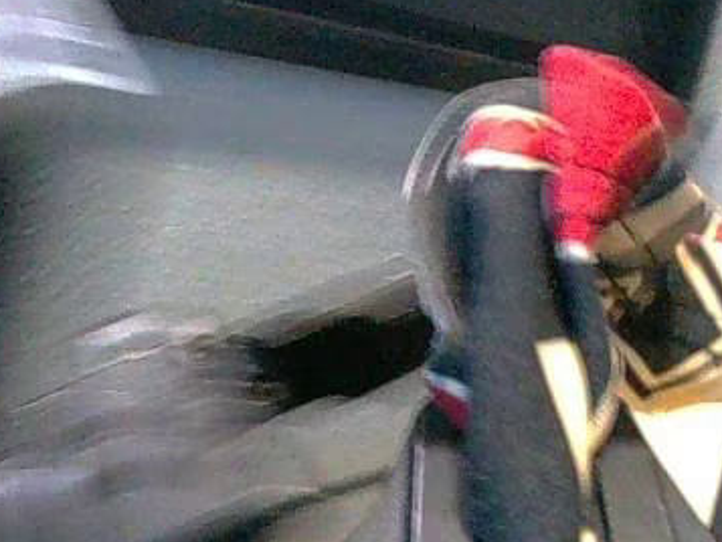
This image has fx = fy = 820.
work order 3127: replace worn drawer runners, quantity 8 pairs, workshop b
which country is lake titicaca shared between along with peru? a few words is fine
bolivia
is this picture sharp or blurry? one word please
blurry
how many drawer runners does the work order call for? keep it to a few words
8 pairs
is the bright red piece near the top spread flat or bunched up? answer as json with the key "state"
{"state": "bunched up"}
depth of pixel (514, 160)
Roughly 0.084 metres
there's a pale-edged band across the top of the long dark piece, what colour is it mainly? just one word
red
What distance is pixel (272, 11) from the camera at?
Roughly 0.465 metres
